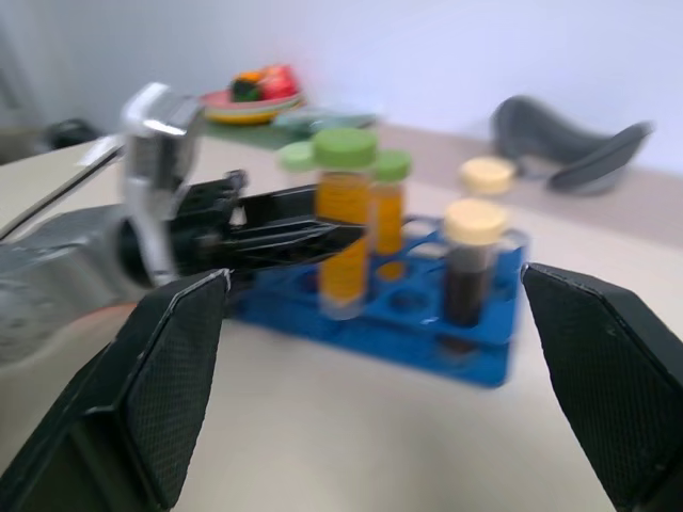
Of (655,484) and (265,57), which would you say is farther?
(265,57)

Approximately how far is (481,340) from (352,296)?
0.280 ft

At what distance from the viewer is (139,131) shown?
0.183 metres

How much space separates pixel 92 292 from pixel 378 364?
18.6cm

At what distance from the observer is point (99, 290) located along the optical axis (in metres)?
0.244

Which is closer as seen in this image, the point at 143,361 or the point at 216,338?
the point at 143,361

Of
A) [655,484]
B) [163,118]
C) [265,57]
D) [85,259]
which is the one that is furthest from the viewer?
[265,57]

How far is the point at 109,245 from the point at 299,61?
0.655 meters

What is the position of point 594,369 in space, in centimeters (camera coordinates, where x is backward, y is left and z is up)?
(-7.2, -4.5, -2.0)

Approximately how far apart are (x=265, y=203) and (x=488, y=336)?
16.9 centimetres

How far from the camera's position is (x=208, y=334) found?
8.7 centimetres

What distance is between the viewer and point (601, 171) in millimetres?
492

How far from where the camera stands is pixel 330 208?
0.266m

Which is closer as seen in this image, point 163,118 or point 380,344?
point 163,118

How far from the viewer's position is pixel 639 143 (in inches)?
19.66

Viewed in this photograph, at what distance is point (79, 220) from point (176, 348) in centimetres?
21.5

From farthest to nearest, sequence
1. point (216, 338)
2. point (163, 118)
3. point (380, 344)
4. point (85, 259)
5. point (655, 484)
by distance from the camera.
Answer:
point (380, 344)
point (85, 259)
point (163, 118)
point (216, 338)
point (655, 484)

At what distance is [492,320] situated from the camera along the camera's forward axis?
0.267 metres

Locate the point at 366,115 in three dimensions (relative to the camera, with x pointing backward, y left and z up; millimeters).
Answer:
(-753, -60, 246)

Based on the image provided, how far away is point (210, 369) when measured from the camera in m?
0.087

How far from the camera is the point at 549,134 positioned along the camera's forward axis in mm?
550

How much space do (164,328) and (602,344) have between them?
0.073m

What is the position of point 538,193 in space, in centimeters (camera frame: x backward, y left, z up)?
(-50.2, -24.6, 7.2)
